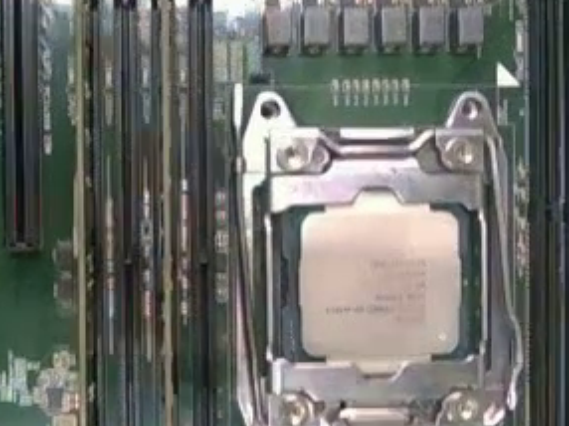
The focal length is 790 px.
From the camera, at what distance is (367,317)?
8.57 inches

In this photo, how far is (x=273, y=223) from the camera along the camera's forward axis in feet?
0.709

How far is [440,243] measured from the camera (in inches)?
8.69

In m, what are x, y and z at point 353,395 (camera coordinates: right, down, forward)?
(0.018, 0.049, 0.219)

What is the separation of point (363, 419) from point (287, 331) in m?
0.032

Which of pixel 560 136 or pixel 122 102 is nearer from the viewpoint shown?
pixel 122 102

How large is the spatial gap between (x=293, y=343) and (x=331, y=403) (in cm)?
1.9

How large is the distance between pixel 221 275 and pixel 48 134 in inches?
2.40

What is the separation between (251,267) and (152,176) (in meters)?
0.037

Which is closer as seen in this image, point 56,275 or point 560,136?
point 56,275

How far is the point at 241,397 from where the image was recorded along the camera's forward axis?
0.218m

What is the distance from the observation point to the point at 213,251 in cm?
21.6

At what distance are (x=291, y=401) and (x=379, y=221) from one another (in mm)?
54

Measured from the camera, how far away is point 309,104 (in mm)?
220

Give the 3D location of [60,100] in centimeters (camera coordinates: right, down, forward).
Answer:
(-6.1, -3.1, 20.9)

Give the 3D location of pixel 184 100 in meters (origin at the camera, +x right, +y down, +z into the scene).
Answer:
(-0.028, -0.031, 0.214)

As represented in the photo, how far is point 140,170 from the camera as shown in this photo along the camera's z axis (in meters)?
0.212

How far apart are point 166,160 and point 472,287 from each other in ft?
0.296

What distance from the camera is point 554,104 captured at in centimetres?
22.9

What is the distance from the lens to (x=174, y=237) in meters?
0.214
